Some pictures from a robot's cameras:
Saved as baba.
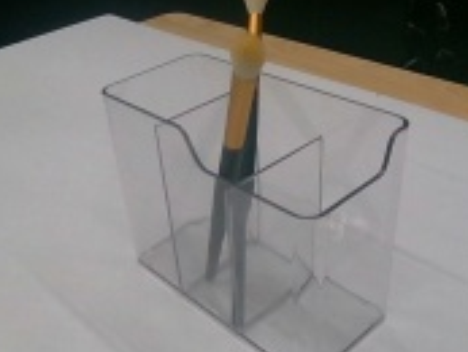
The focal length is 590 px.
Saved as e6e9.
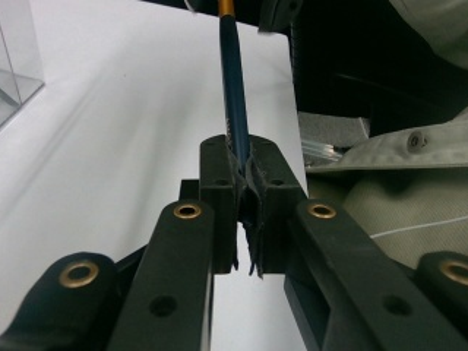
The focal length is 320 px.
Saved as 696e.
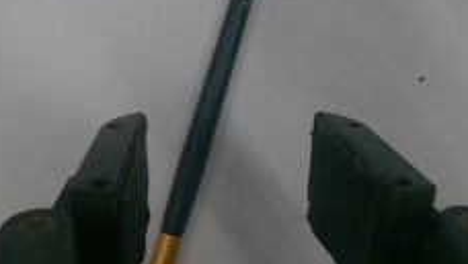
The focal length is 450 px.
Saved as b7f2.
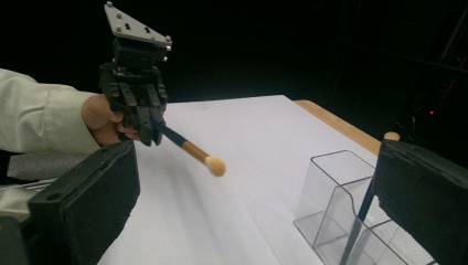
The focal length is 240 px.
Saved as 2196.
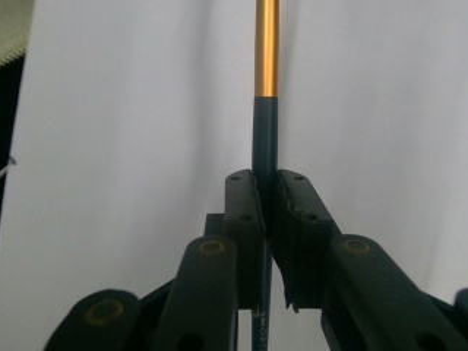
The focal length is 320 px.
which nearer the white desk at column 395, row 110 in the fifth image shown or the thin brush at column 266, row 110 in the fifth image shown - the thin brush
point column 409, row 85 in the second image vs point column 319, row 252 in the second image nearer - point column 319, row 252 in the second image
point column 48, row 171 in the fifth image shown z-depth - 5.5 inches
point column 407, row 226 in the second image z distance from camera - 9.5 inches
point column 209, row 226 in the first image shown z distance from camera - 9.8 inches
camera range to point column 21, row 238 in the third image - 2.5 inches
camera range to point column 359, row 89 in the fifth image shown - 5.6 inches
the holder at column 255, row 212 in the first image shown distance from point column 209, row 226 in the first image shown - 1.4 inches
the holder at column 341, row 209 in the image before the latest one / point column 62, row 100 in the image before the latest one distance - 15.5 inches
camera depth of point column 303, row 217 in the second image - 2.9 inches
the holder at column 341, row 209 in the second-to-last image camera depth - 9.1 inches
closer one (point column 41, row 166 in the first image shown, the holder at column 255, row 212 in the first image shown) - the holder at column 255, row 212 in the first image shown
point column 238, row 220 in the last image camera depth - 2.8 inches
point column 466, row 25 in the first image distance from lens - 79.0 inches
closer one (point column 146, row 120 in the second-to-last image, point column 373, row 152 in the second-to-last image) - point column 146, row 120 in the second-to-last image
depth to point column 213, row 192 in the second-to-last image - 13.7 inches
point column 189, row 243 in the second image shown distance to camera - 2.6 inches
